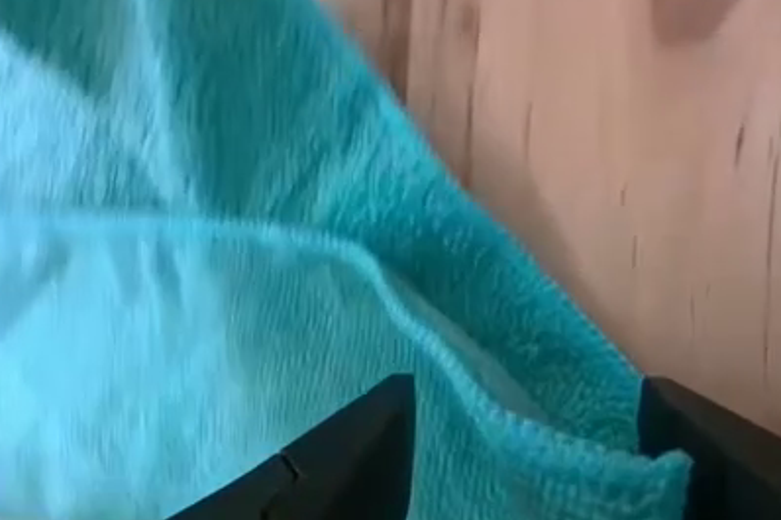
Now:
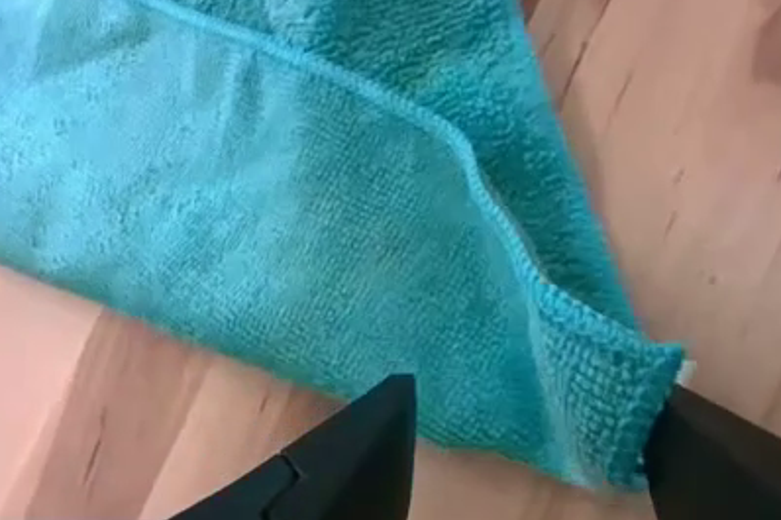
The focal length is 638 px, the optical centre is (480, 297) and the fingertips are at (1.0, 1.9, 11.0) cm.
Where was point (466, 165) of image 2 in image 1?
[378, 288]
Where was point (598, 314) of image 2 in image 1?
[576, 439]
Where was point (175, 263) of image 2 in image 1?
[157, 480]
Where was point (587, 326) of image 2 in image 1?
[566, 456]
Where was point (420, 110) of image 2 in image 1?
[320, 237]
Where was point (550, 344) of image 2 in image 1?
[525, 485]
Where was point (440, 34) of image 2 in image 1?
[317, 145]
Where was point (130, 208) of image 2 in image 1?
[104, 435]
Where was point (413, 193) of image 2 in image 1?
[349, 325]
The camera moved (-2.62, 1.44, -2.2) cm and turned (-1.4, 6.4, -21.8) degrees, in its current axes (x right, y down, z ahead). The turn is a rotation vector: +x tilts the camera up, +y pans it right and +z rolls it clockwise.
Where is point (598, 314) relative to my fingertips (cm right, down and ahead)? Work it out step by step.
Match in image 1: (576, 439)
Lens distortion: small
With the camera's turn undone = (576, 439) rotated by (1.4, -6.4, 21.8) degrees = (450, 434)
Disparity in x = 450 - 598 = -148 px
Pixels from centre = 450 - 480 = -30 px
Depth = (focal length * move right - pixels from centre * move ahead) / disparity = (638 * (-2.62) - (-30) * (-2.2)) / (-148) = (-1671.56 - 66) / (-148) = -1737.56 / (-148) = 11.7 cm
Right of the camera = (x - centre x) * depth / focal length = (598 - 480) * 11.7 / 638 = 2.2 cm
Down from the camera = (y - centre y) * depth / focal length = (314 - 297) * 11.7 / 638 = 0.3 cm
Offset = (right, down, depth) - fingertips = (2.2, 0.3, 11.7) - (1.0, 1.9, 11.0) = (1.2, -1.6, 0.7) cm
Between the fingers? maybe
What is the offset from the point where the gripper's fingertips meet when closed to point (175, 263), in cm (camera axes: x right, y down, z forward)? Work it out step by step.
Match in image 1: (157, 480)
Lens distortion: small
With the camera's turn undone = (157, 480) rotated by (1.4, -6.4, 21.8) degrees = (18, 321)
Disparity in x = 18 - 175 = -157 px
Pixels from centre = 18 - 480 = -462 px
Depth = (focal length * move right - pixels from centre * move ahead) / disparity = (638 * (-2.62) - (-462) * (-2.2)) / (-157) = (-1671.56 - 1016.4) / (-157) = -2687.96 / (-157) = 17.1 cm
Right of the camera = (x - centre x) * depth / focal length = (175 - 480) * 17.1 / 638 = -8.2 cm
Down from the camera = (y - centre y) * depth / focal length = (263 - 297) * 17.1 / 638 = -0.9 cm
Offset = (right, down, depth) - fingertips = (-8.2, -0.9, 17.1) - (1.0, 1.9, 11.0) = (-9.2, -2.8, 6.1) cm
Between the fingers? no
